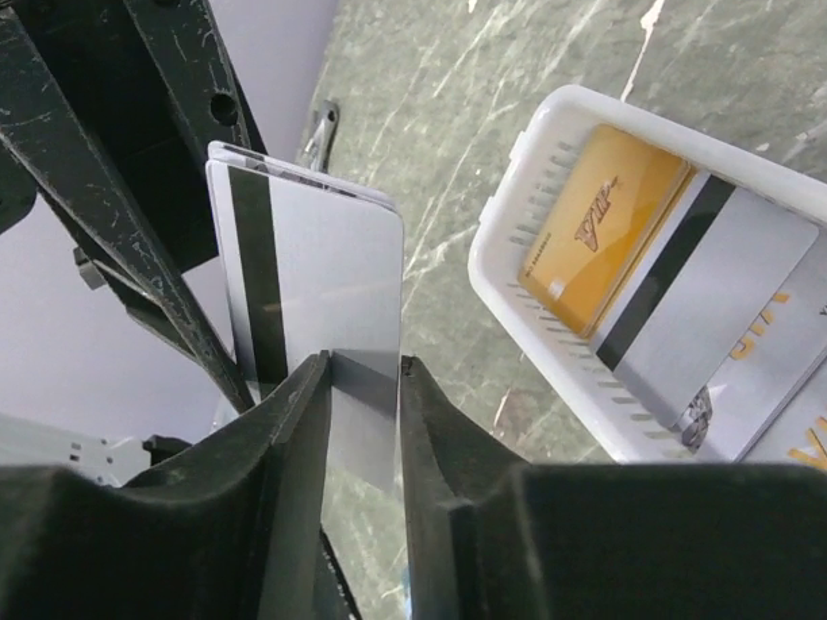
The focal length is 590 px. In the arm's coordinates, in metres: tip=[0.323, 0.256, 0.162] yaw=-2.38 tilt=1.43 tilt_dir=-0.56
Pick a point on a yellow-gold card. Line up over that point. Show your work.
Yellow-gold card: pixel (627, 180)
Spot straight below the gripper: (693, 418)
Offset right in the image ≈ -0.006 m
Offset up in the image ≈ 0.104 m
Image right, in the arm's axes = (cos(yaw), sin(yaw)) = (cos(-2.38), sin(-2.38)) = (-0.724, -0.690)
Image up, in the arm's axes = (-sin(yaw), cos(yaw)) = (0.690, -0.724)
Move = offset right × image right + offset up × image up = -0.006 × (-0.724, -0.690) + 0.104 × (0.690, -0.724) = (0.076, -0.071) m
Target = tip + move = (0.323, 0.256) + (0.076, -0.071) = (0.399, 0.185) m
Length of the move = √(0.076² + (-0.071)²) = 0.104 m
Lined up already (within 0.02 m)? 0.104 ≥ 0.02, so no
